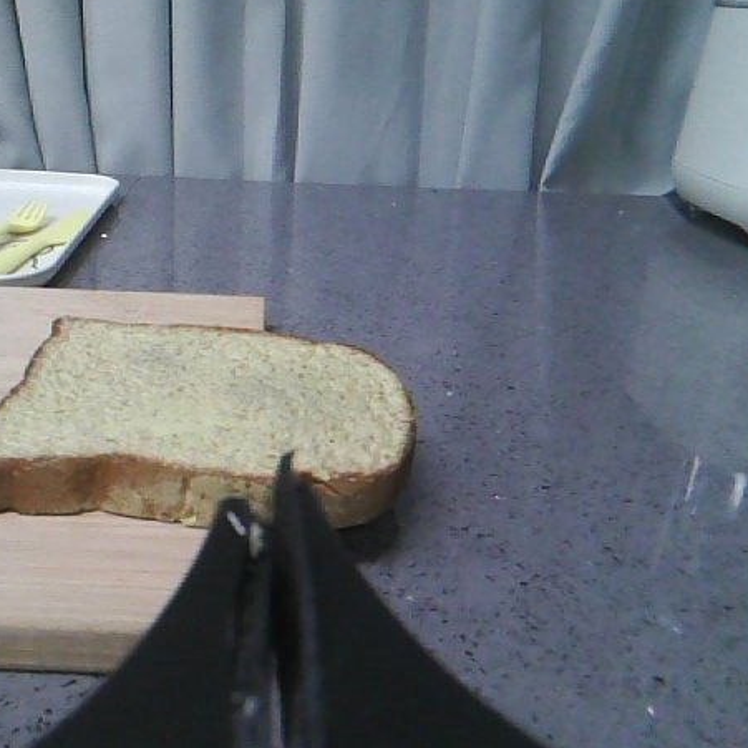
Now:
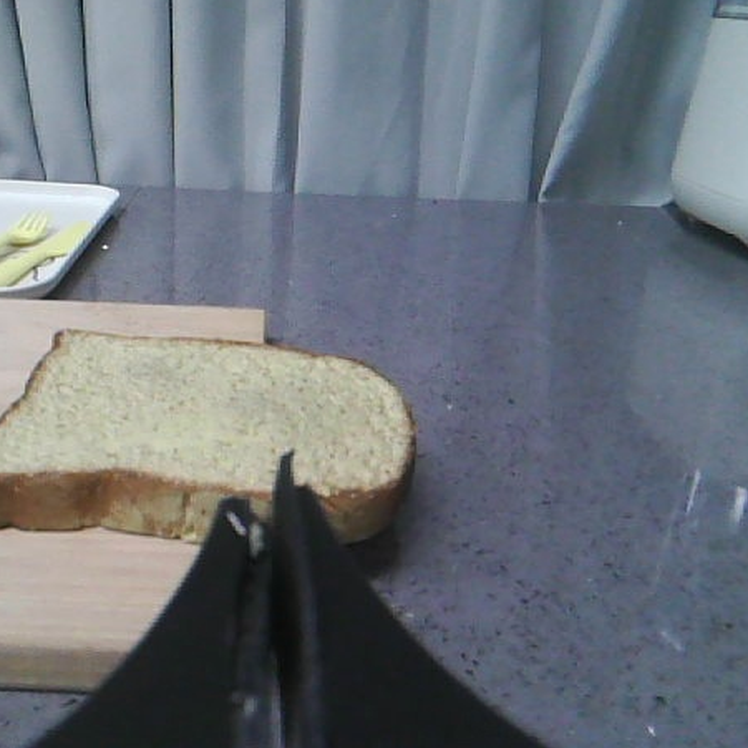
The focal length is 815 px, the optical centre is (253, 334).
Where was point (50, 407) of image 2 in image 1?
[49, 393]
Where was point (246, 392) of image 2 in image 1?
[246, 378]
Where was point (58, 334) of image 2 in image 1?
[58, 321]
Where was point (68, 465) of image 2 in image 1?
[67, 450]
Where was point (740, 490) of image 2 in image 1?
[740, 475]
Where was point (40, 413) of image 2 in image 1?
[39, 399]
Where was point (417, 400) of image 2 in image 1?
[416, 386]
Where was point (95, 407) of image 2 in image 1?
[94, 392]
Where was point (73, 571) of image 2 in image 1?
[73, 554]
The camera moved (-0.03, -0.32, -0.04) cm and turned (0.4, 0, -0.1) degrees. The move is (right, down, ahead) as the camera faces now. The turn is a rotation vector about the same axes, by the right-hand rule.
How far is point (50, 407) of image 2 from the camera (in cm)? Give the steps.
Same point in image 1: (49, 393)
Lens distortion: small
Without the rotation = (49, 393) rotated by (-0.4, 0, 0.1) degrees = (49, 398)
Disparity in y = 398 - 407 = -9 px, too small to triangulate
Depth ≈ 28.9 cm
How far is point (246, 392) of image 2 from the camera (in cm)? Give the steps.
Same point in image 1: (246, 378)
Lens distortion: small
Without the rotation = (246, 378) rotated by (-0.4, 0, 0.1) degrees = (246, 384)
Disparity in y = 384 - 392 = -8 px, too small to triangulate
Depth ≈ 30.6 cm
